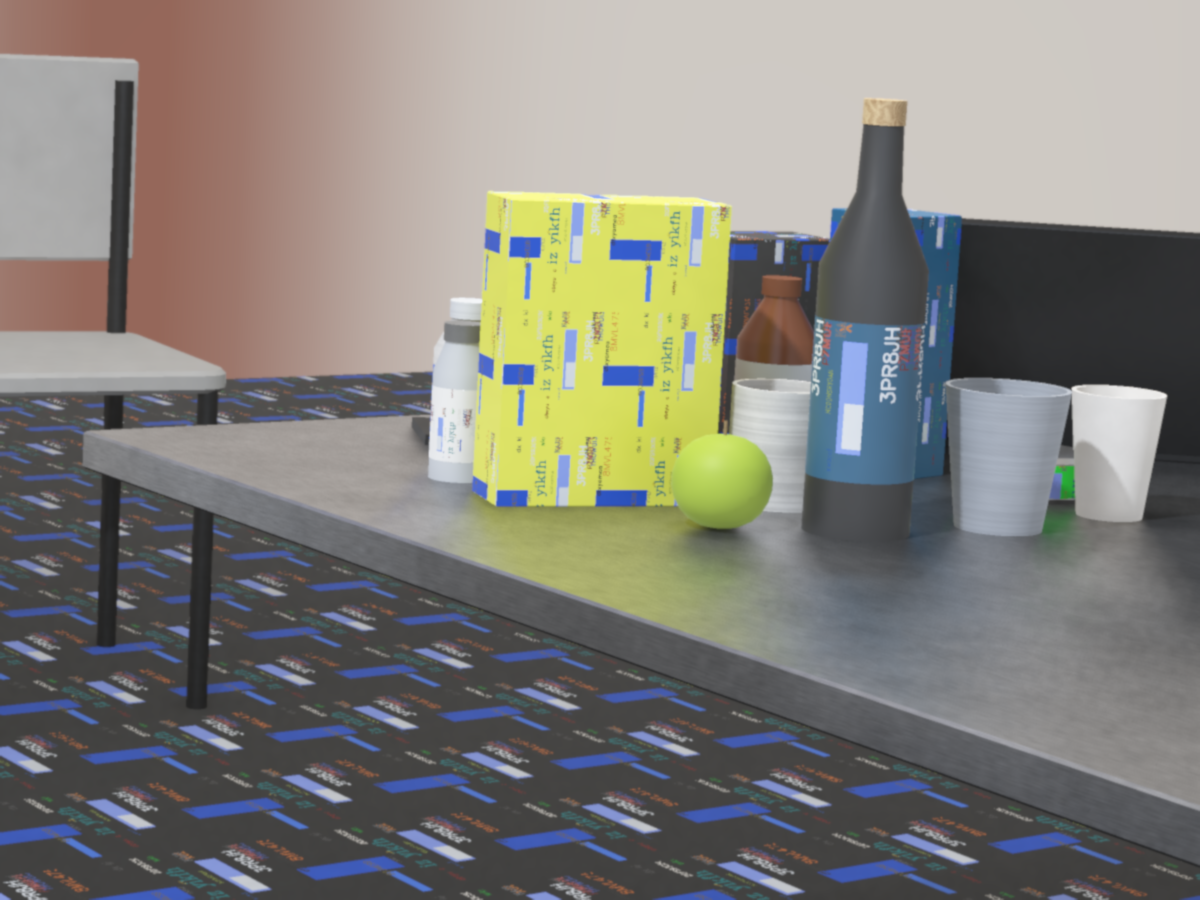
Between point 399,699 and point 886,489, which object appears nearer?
point 886,489

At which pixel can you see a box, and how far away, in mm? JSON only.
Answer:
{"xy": [597, 345], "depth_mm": 2155}

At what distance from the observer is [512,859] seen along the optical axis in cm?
349.7

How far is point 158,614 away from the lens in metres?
4.674

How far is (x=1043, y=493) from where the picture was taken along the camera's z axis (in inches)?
84.85

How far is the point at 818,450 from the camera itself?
2.105 meters

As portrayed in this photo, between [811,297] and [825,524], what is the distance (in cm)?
37.3

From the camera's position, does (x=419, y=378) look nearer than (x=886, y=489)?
No

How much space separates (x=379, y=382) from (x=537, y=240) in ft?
17.297

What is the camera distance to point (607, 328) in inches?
84.84

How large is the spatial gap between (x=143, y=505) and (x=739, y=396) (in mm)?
3507

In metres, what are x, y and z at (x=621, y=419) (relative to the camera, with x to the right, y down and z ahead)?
(0.015, -0.022, 2.170)

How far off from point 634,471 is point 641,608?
354 millimetres

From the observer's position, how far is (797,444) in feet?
7.182

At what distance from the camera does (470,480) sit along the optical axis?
224.4 cm

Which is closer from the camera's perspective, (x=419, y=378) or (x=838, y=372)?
(x=838, y=372)

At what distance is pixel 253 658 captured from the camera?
4.419 m

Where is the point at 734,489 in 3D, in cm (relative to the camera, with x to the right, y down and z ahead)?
(9.2, 2.7, 208.2)
